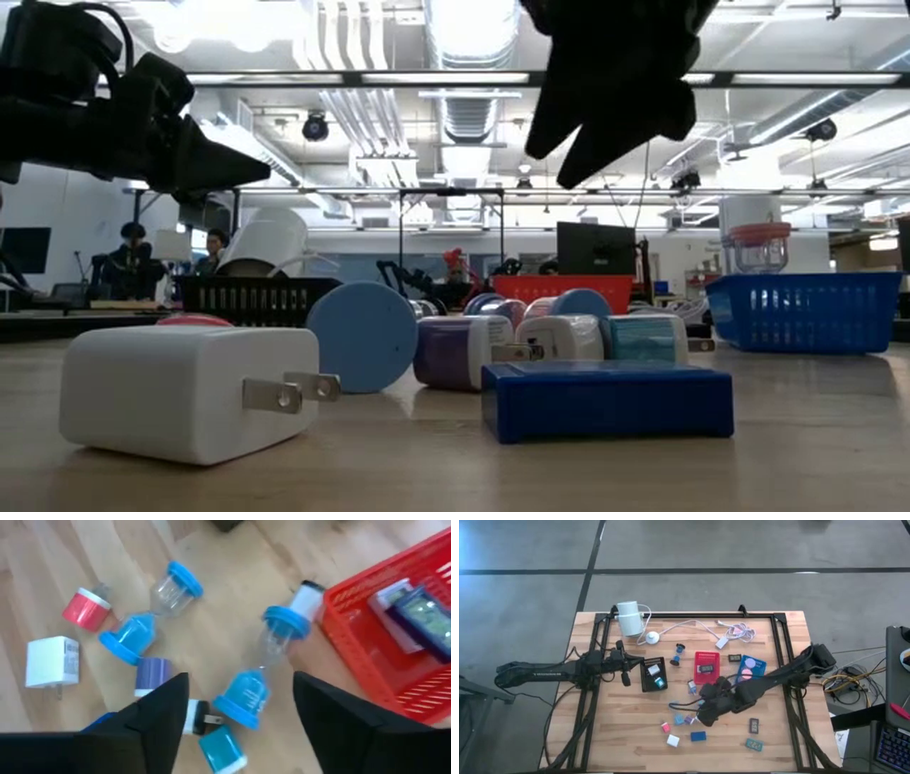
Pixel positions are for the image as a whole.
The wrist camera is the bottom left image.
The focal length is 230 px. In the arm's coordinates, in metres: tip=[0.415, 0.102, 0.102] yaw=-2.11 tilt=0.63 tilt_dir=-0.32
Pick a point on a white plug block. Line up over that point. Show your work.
White plug block: at (49, 661)
Spot straight below the gripper: (252, 692)
Gap right in the picture: about -0.191 m
Gap up in the picture: about 0.028 m
Picture right, in the arm's axes = (cos(yaw), sin(yaw)) = (cos(-2.11), sin(-2.11)) = (-0.513, -0.858)
Picture up, in the arm's axes = (-sin(yaw), cos(yaw)) = (0.858, -0.513)
Move = gap right * picture right + gap up * picture up = -0.191 * (-0.513, -0.858) + 0.028 * (0.858, -0.513) = (0.122, 0.150) m
Target = tip + move = (0.415, 0.102) + (0.122, 0.150) = (0.537, 0.252) m
Distance to move = sqrt(0.122^2 + 0.150^2) = 0.193 m
Lined up before the move (within 0.02 m)? 0.193 >= 0.02, so no
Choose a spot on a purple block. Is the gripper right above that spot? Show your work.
Purple block: at (152, 672)
Spot straight below the gripper: (252, 692)
Gap right in the picture: about -0.087 m
Gap up in the picture: about 0.017 m
Picture right, in the arm's axes = (cos(yaw), sin(yaw)) = (cos(-2.11), sin(-2.11)) = (-0.513, -0.858)
Picture up, in the arm's axes = (-sin(yaw), cos(yaw)) = (0.858, -0.513)
Move = gap right * picture right + gap up * picture up = -0.087 * (-0.513, -0.858) + 0.017 * (0.858, -0.513) = (0.059, 0.066) m
Target = tip + move = (0.415, 0.102) + (0.059, 0.066) = (0.474, 0.168) m
Distance to move = sqrt(0.059^2 + 0.066^2) = 0.089 m
Lined up (within 0.02 m)? 0.089 >= 0.02, so no
